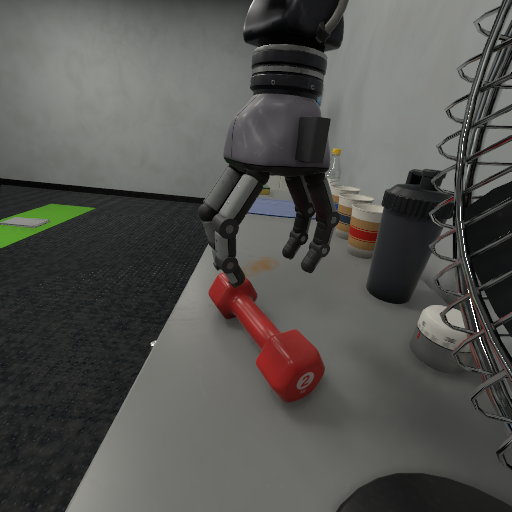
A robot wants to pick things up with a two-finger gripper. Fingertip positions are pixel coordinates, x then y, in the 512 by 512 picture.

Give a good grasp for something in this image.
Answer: [[245, 368], [331, 369]]

